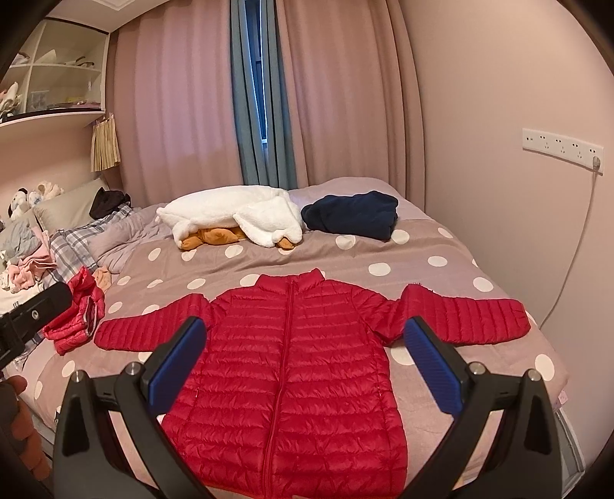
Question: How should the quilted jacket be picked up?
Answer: Gently, without snagging the fabric.

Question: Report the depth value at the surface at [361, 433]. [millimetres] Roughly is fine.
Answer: 257

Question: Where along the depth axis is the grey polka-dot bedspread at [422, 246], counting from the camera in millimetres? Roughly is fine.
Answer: 753

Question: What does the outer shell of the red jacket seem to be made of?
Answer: It seems to be made of a thin, shiny synthetic fabric such as nylon.

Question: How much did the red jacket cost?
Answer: Can't tell from the photo.

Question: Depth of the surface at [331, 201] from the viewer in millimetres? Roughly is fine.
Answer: 824

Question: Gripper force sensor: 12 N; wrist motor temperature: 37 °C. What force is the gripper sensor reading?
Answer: The gripper force sensor reads 12 N.

